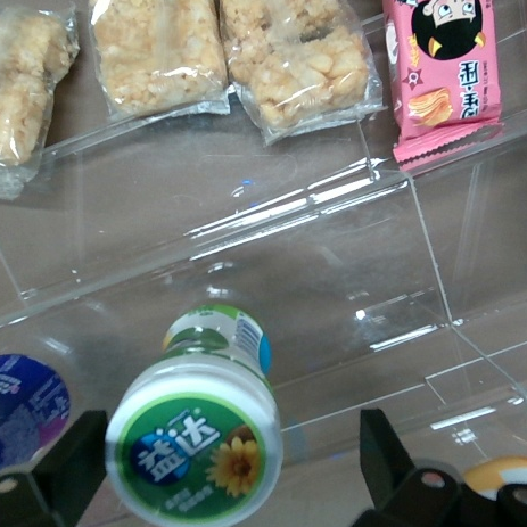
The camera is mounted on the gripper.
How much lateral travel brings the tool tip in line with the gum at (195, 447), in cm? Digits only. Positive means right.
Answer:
-1.2
